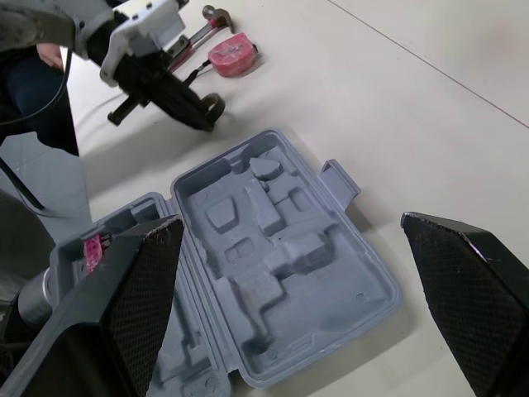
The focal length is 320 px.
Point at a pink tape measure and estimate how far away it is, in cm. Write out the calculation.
Pixel: (232, 56)
Edge pixels: (215, 68), (253, 44)
Size in pixels = sqrt((253 - 215)^2 + (68 - 44)^2) = 45 px
True size ≈ 5.6 cm
Depth = focal length * true size / size in pixels = 320 * 5.6 / 45 = 39.8 cm
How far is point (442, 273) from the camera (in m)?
0.08
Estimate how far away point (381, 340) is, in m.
0.22
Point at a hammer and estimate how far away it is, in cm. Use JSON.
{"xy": [205, 30], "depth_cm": 47.1}
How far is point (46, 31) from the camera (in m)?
0.28
